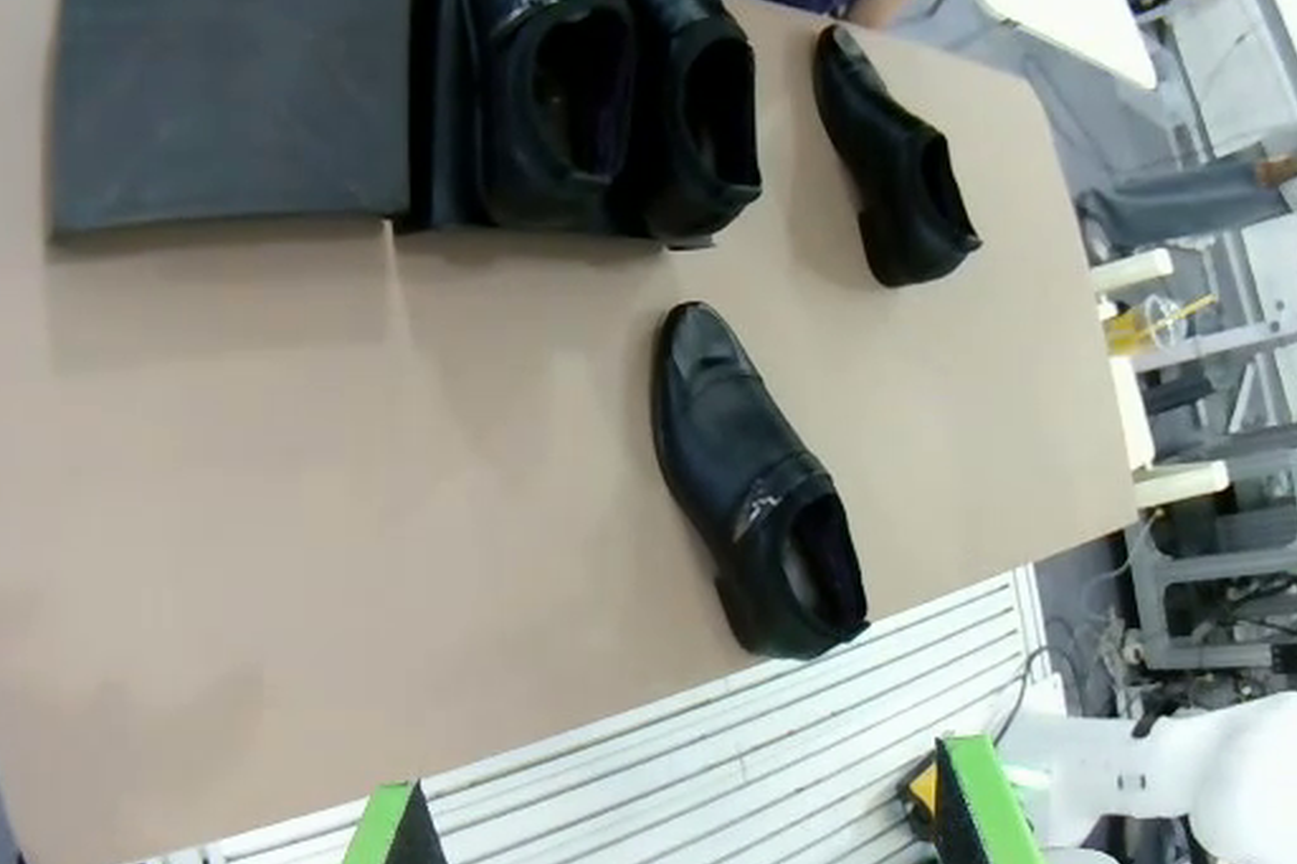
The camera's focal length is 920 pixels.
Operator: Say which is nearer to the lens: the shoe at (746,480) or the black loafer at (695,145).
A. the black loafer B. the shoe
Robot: A.
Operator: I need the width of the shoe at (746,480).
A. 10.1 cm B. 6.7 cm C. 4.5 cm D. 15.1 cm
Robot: A.
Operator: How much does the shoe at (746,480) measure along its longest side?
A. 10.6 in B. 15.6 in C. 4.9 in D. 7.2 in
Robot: A.
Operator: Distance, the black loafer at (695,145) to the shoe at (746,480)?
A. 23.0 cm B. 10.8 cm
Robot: A.
